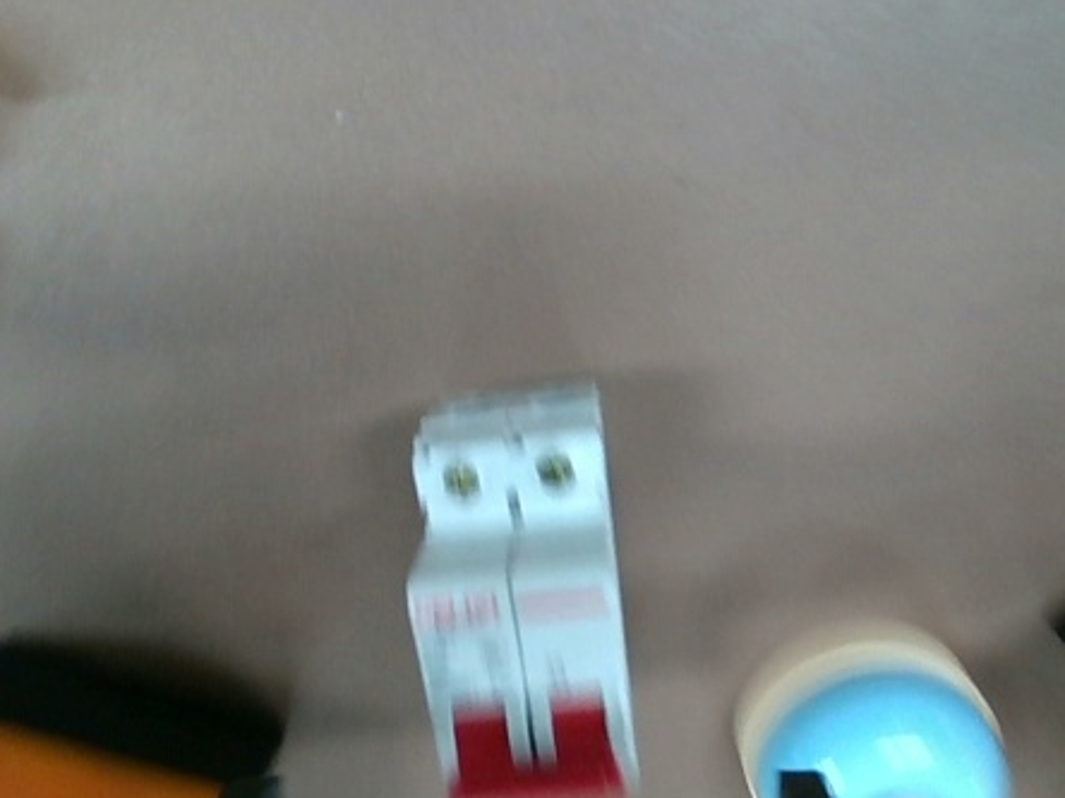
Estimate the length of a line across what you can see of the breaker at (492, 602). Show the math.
Actual span ≈ 3.6 cm
Endpoints: (409, 612), (619, 589)
Apparent span = √((619 - 409)² + (612 - 589)²) = 211 px
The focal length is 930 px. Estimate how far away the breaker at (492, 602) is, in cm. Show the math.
Depth = focal length · actual span / apparent span = 930 · 3.6 / 211 = 15.9 cm
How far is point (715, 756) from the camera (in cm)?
24.9
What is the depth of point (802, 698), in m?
0.223
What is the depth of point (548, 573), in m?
0.160
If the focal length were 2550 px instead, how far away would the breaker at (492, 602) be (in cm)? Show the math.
Depth = focal length · actual span / apparent span = 2550 · 3.6 / 211 = 43.5 cm
